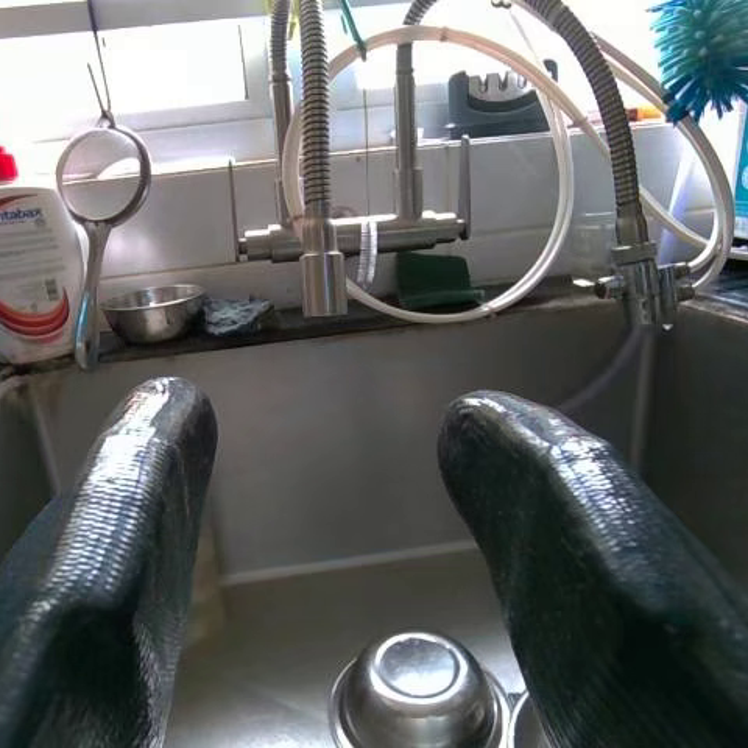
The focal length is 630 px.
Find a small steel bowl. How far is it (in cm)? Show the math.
Pixel: (153, 315)
Opposite edges: (109, 324), (201, 305)
Apparent size = sqrt((201 - 109)^2 + (324 - 305)^2) = 94 px
Actual size ≈ 7.4 cm
Depth = focal length * actual size / apparent size = 630 * 7.4 / 94 = 49.6 cm
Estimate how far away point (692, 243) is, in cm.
48.0
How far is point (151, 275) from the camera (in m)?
0.528
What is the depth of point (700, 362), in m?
0.473
